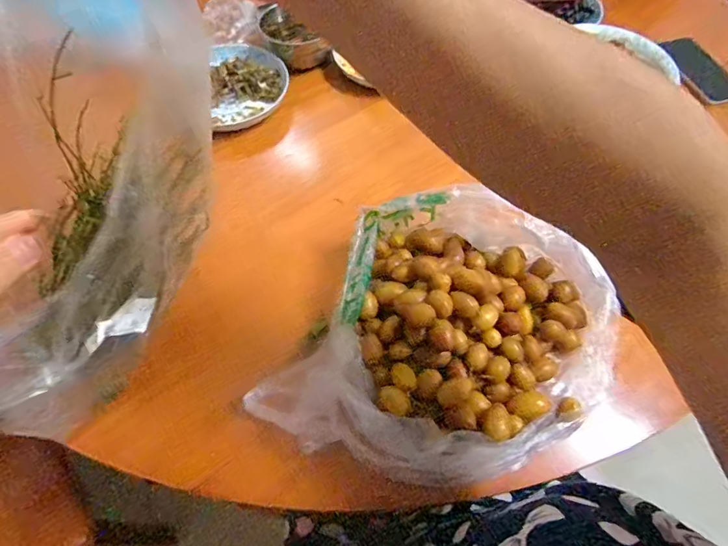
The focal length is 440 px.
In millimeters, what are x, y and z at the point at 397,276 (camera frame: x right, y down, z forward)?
(34, 4, 445)

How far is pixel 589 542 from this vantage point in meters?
0.26

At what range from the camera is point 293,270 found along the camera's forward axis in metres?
0.50

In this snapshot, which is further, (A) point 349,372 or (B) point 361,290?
(B) point 361,290

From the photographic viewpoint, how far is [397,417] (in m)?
0.37

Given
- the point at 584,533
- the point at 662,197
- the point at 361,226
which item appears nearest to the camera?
the point at 662,197

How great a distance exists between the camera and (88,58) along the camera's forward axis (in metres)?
0.62

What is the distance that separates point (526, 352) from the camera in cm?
42.6

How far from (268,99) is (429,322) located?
1.386 ft

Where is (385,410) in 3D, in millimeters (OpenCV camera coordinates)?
(18, 117, 373)

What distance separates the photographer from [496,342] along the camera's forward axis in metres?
0.41

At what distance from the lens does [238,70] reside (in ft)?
2.07

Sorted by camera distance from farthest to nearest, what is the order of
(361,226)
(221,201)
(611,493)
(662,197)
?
(221,201)
(361,226)
(611,493)
(662,197)

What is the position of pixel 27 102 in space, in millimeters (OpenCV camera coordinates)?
(-436, -221, 567)

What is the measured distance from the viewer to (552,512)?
0.29 meters

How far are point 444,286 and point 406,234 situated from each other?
0.301 ft

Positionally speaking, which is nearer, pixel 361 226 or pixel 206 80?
pixel 361 226

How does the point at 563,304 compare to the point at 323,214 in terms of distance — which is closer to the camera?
the point at 563,304

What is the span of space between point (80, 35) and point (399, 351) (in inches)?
24.97

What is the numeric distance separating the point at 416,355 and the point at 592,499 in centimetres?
17.1

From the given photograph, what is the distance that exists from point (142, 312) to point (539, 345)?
0.35 m

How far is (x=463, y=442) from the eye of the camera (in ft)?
1.22

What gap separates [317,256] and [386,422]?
0.22 m
